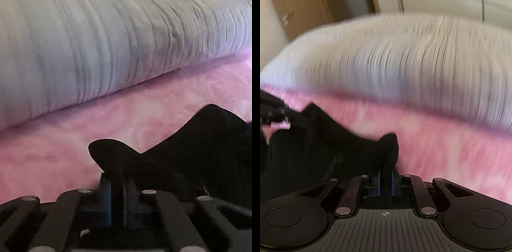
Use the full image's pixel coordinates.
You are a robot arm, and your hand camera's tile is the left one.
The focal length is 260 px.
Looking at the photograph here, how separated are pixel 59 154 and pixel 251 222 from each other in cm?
16.9

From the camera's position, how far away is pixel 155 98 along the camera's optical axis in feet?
0.945

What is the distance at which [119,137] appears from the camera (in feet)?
0.793

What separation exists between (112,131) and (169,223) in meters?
0.173

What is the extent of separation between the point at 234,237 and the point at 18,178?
170 mm

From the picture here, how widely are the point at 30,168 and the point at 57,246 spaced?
0.147m

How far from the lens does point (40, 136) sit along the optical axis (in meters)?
0.217

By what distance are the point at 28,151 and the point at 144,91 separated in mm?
146

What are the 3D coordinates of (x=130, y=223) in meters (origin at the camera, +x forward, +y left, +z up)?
(0.094, -0.002, -0.038)

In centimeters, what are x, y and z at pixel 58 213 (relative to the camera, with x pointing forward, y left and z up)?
(8.0, 2.2, -2.9)

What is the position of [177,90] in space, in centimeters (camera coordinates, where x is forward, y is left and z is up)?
(30.8, -6.3, 4.4)

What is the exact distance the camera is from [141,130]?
0.837 feet

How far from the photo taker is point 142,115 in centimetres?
26.8

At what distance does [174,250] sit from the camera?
60 millimetres

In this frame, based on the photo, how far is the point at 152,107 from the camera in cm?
27.7

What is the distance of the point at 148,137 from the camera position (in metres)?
0.253

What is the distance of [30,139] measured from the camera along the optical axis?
0.211 metres
